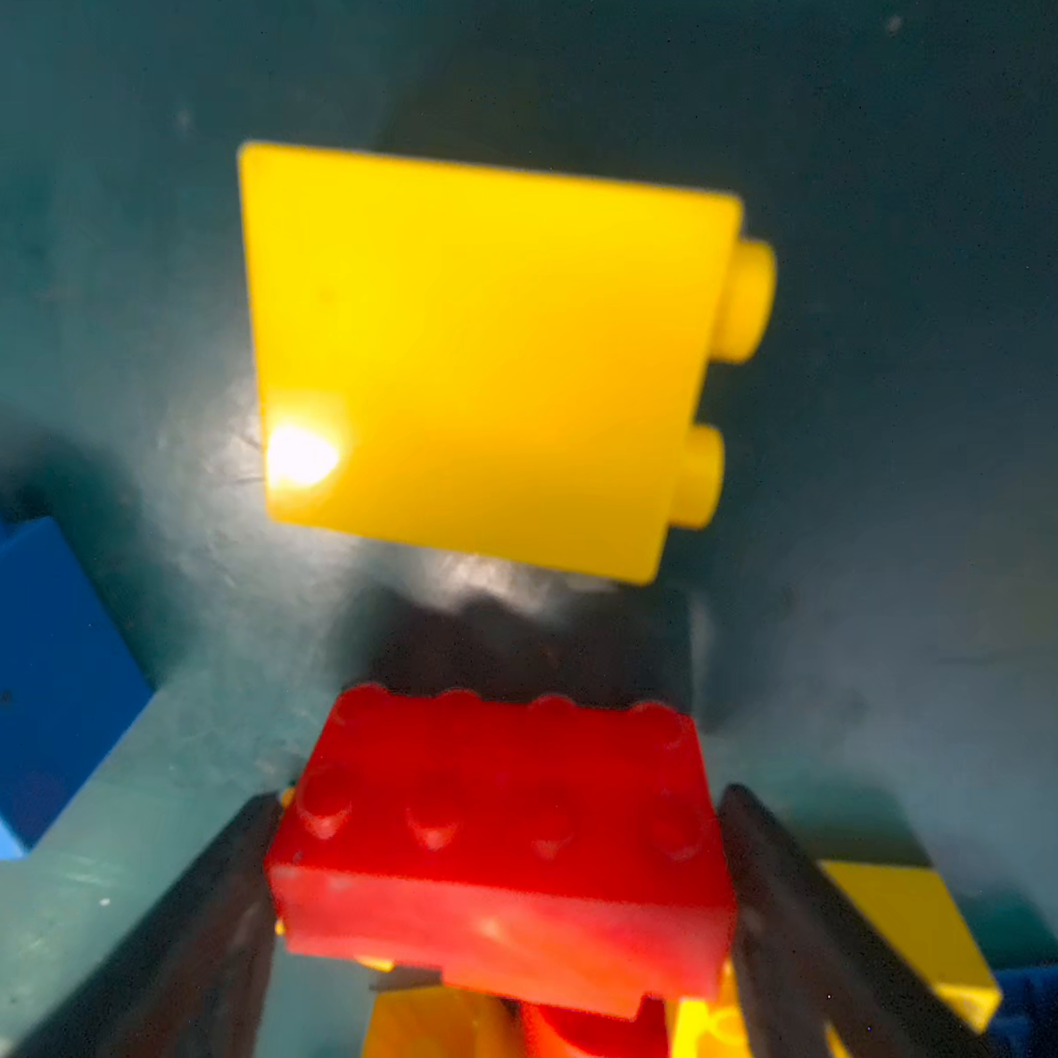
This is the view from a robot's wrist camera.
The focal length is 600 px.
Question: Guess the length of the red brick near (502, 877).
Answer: 6.0 centimetres.

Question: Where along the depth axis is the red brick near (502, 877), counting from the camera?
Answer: 8.0 centimetres.

